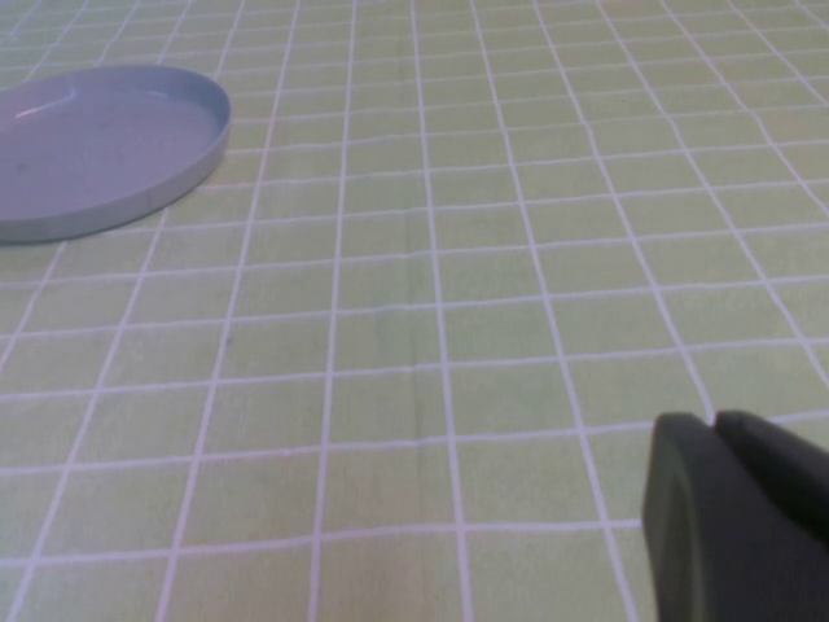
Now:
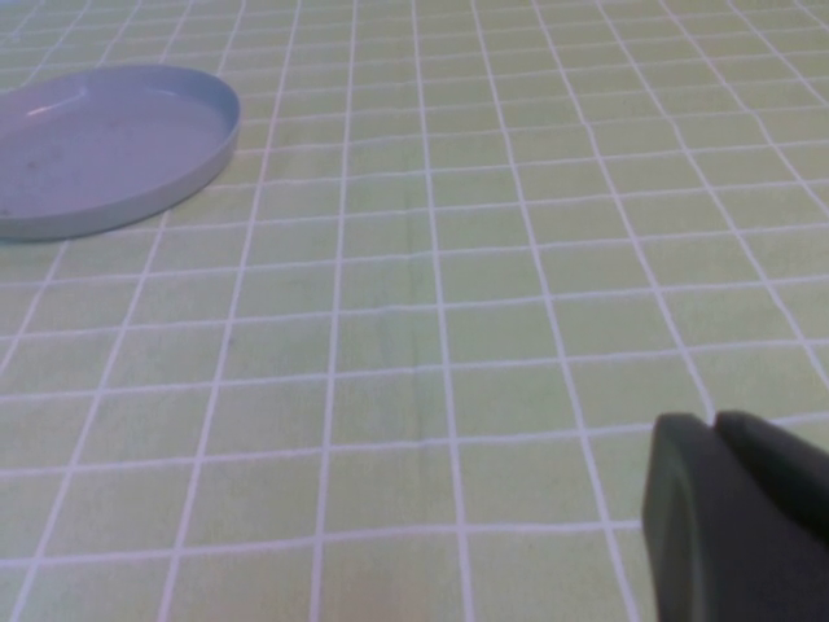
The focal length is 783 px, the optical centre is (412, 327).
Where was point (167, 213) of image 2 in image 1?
[166, 212]
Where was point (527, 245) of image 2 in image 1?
[526, 245]
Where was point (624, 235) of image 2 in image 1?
[623, 234]
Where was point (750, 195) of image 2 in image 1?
[749, 194]
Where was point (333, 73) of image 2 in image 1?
[332, 72]
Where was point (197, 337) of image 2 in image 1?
[195, 336]
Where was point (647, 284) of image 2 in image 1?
[645, 283]
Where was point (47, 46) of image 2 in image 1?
[45, 45]
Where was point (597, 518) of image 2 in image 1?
[596, 517]
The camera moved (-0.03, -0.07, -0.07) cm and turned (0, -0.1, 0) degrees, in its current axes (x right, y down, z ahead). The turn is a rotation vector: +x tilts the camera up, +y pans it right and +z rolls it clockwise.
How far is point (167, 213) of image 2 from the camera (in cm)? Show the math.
Same point in image 1: (166, 212)
Lens distortion: small
Corrected for the turn = (166, 212) rotated by (0, 0.1, 0) degrees = (168, 212)
Shift in x = 168 - 167 = 1 px, too small to triangulate
Depth by eye ≈ 44.8 cm
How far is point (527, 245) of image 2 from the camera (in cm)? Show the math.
Same point in image 1: (526, 245)
Lens distortion: small
Corrected for the turn = (526, 245) rotated by (0, 0.1, 0) degrees = (527, 245)
Shift in x = 527 - 527 = 0 px, too small to triangulate
Depth by eye ≈ 40.0 cm
